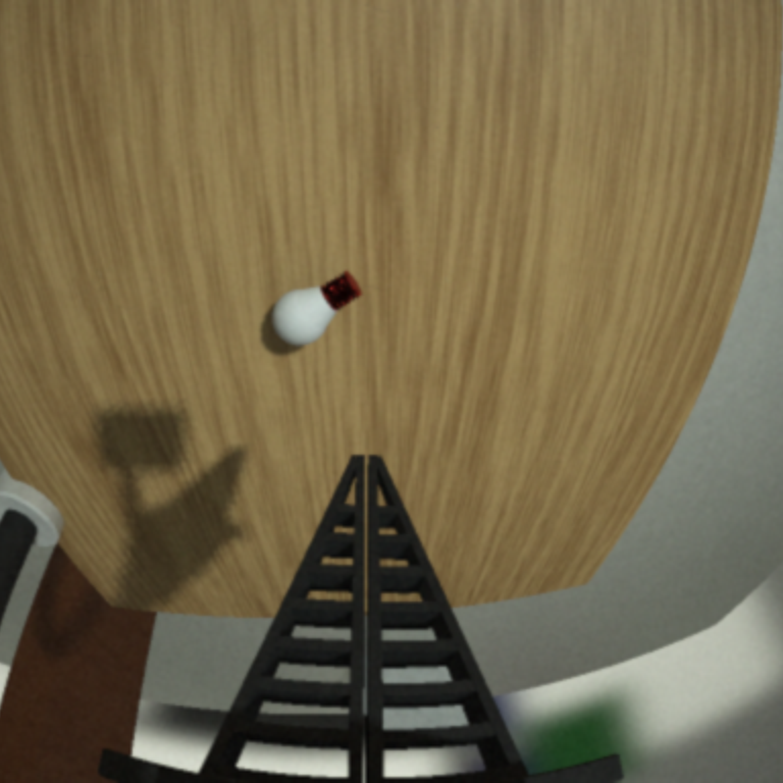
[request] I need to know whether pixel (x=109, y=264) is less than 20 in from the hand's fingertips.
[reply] Yes.
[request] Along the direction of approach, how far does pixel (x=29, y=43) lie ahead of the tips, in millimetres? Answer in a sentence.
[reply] The along-axis distance from the fingertips to pixel (x=29, y=43) works out to 130 mm.
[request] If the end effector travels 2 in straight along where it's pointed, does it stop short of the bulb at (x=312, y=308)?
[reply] Yes.
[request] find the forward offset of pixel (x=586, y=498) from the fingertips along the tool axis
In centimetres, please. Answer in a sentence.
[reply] The forward offset of pixel (x=586, y=498) from the gripper's fingertips along the tool axis is 15.9 cm.
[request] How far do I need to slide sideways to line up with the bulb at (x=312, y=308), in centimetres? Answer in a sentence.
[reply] The side offset from the fingertips to the bulb at (x=312, y=308) works out to 2.8 cm left.
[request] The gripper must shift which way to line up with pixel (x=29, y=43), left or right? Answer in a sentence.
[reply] The lateral correction needed for pixel (x=29, y=43) is to the left.
